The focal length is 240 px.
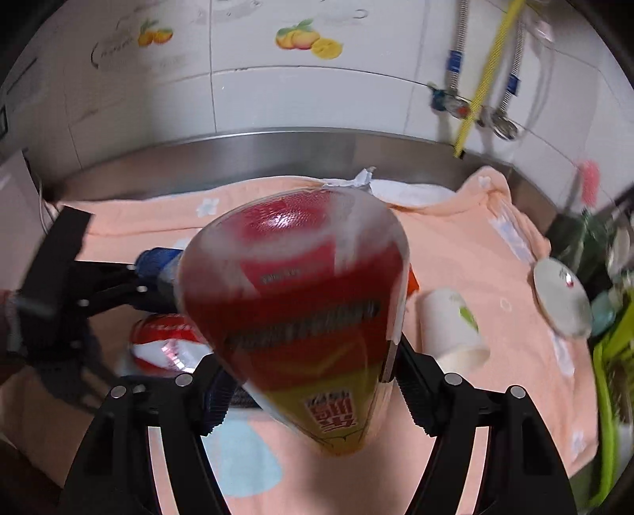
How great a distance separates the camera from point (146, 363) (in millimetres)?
159

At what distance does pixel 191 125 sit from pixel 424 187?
1.386 ft

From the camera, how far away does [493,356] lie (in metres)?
0.229

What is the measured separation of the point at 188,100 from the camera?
27.8 cm

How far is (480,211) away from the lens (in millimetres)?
436

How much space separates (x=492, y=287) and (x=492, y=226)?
19.3cm

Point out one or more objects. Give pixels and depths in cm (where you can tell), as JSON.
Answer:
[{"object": "tall red-and-gold can", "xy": [293, 269]}, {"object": "paper cup", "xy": [452, 329], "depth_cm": 19.0}]

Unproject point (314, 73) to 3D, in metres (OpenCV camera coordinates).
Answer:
(-0.004, -0.296, 0.282)

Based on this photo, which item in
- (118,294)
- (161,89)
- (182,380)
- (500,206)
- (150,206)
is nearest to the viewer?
(182,380)

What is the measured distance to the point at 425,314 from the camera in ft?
0.744

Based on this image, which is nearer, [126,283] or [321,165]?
[126,283]

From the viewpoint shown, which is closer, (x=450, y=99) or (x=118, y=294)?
(x=118, y=294)

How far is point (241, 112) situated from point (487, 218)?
523 millimetres

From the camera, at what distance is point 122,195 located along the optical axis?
1.143ft

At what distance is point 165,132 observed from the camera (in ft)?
1.014

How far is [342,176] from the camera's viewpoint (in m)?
0.409

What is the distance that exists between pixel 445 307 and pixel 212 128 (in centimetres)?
41.8

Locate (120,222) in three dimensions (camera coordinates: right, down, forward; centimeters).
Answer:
(-35.0, -8.2, 32.4)
